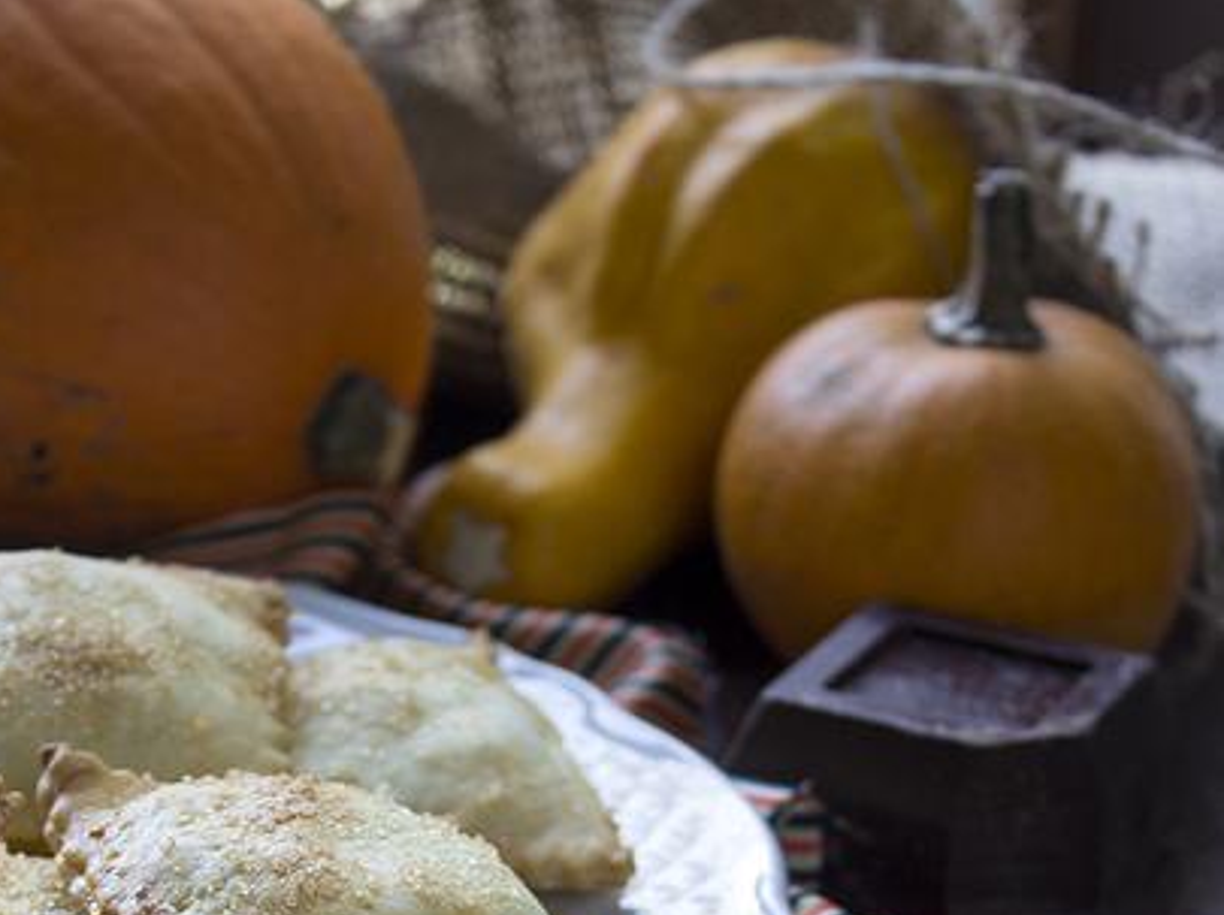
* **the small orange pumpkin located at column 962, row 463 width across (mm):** 89
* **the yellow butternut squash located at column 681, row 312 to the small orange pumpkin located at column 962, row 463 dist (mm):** 107
